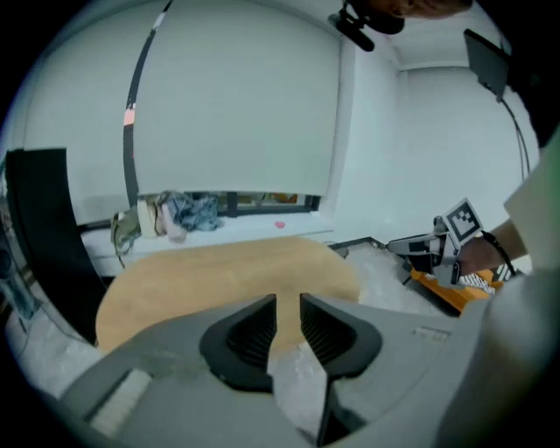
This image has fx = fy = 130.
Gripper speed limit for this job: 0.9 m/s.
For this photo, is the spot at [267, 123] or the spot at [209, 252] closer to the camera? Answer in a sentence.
Measured from the camera, the closer of the spot at [267, 123] and the spot at [209, 252] is the spot at [209, 252].
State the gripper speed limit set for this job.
0.9 m/s
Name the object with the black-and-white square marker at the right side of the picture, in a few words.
A hand-held gripper device
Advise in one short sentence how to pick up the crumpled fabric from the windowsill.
Pinch a raised fold of the fabric and lift it slowly so it doesn't snag or drag nearby items.
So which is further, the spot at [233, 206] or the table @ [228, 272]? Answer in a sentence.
From the camera's viewpoint, the farther of the spot at [233, 206] and the table @ [228, 272] is the spot at [233, 206].
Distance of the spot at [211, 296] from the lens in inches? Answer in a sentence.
From the viewpoint of this photo, the spot at [211, 296] is 13.6 inches away.
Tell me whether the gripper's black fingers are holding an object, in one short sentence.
No, the gripper's fingers are open and empty.
